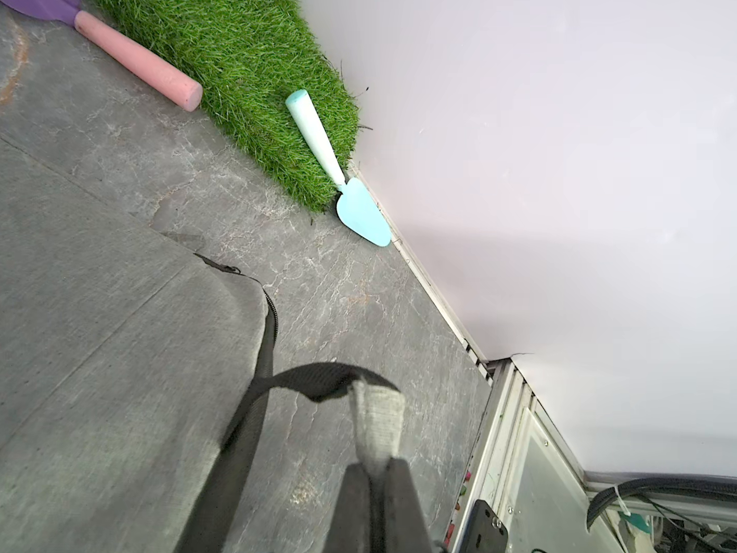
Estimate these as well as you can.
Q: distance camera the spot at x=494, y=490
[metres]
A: About 0.480 metres
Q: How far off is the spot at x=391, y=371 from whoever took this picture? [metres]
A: About 0.422 metres
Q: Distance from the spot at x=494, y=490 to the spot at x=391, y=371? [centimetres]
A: About 23.4 centimetres
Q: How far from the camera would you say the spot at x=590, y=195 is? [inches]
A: About 16.1 inches
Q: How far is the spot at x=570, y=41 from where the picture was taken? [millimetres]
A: About 345 millimetres
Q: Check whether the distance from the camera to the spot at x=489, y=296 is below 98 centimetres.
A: Yes
